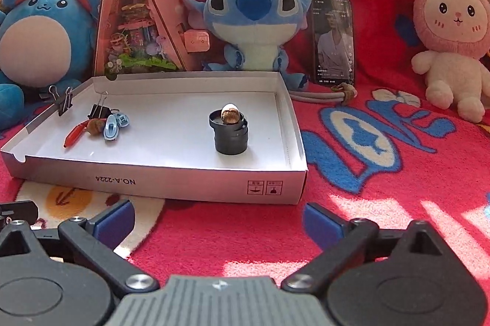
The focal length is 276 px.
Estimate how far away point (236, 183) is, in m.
0.201
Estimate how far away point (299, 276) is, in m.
0.058
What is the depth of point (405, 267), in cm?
5.3
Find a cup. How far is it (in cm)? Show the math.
Location: (230, 138)
Endpoints: (214, 132), (248, 132)
Apparent size = 248 - 214 = 34 px
Actual size: about 3.2 cm
Depth = focal length * actual size / apparent size = 276 * 3.2 / 34 = 26.0 cm
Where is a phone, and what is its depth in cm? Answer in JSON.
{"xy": [333, 40], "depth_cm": 41.9}
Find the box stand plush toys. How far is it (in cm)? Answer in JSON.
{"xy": [250, 20], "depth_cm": 34.5}
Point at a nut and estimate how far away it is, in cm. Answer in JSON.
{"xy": [230, 115], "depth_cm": 25.0}
